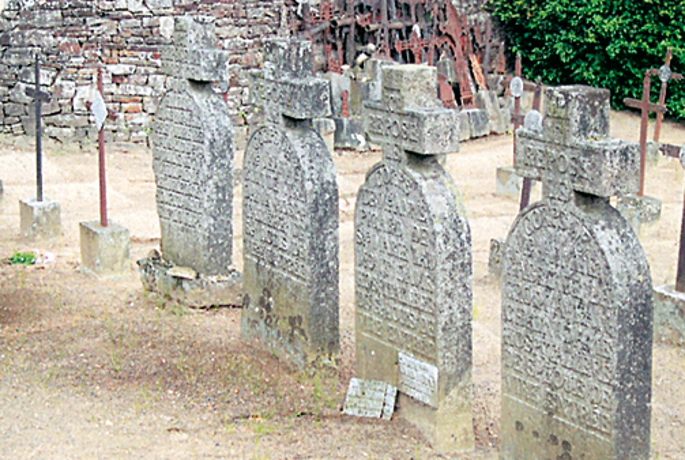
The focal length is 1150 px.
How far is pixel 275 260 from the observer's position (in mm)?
7184

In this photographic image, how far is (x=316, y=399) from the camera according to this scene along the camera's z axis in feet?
21.4

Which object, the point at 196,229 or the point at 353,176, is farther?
the point at 353,176

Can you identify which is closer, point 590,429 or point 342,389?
point 590,429

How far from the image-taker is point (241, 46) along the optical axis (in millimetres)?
15776

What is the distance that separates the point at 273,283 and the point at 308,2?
32.4 ft

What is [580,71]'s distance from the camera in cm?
1852

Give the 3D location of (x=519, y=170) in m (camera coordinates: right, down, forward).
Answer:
(0.83, -0.28, 5.44)

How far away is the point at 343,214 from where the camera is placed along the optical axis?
482 inches

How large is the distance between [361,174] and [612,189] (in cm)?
955

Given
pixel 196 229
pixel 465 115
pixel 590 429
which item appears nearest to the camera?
pixel 590 429

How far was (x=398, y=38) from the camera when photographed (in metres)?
17.5

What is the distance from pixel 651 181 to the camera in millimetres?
14055

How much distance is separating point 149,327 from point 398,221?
2.45 metres

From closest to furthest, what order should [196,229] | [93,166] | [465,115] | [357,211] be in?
1. [357,211]
2. [196,229]
3. [93,166]
4. [465,115]

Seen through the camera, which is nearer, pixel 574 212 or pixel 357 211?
pixel 574 212

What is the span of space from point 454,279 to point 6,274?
15.1 ft

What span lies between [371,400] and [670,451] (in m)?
1.61

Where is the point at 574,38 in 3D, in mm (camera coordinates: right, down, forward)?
(3656, -3023, 18317)

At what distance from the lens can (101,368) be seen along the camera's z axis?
6.84 m

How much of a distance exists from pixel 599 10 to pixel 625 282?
45.5 feet

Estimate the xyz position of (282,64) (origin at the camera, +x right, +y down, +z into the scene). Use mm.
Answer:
(-372, -1027, 7133)

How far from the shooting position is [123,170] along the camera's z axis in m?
13.9
